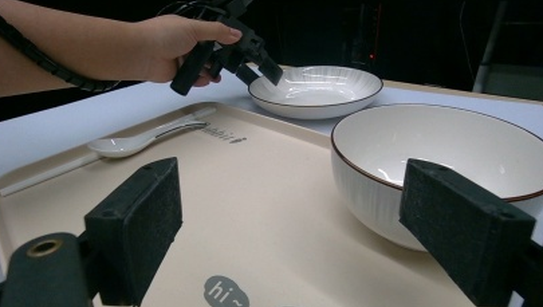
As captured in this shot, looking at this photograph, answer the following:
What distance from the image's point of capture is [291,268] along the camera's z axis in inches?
7.10

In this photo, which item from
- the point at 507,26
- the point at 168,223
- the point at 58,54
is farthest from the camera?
the point at 507,26

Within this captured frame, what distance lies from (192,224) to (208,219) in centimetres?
1.3

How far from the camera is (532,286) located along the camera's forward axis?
0.203 ft

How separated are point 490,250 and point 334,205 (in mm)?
162

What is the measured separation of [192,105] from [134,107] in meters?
0.12

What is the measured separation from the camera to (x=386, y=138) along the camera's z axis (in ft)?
0.77

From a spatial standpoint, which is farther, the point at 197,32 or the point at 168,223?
the point at 197,32

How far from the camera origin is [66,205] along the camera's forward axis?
251 millimetres

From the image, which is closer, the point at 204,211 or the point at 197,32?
the point at 204,211

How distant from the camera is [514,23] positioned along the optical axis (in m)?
1.59

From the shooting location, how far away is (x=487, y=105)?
37.0 cm

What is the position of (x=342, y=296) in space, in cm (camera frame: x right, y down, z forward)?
(4.0, 8.0, 16.2)

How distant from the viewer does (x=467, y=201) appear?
7.3 cm

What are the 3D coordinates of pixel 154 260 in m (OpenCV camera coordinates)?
(-0.031, 0.028, 0.076)

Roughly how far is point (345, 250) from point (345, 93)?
11.84 inches

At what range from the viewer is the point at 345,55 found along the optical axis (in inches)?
96.95
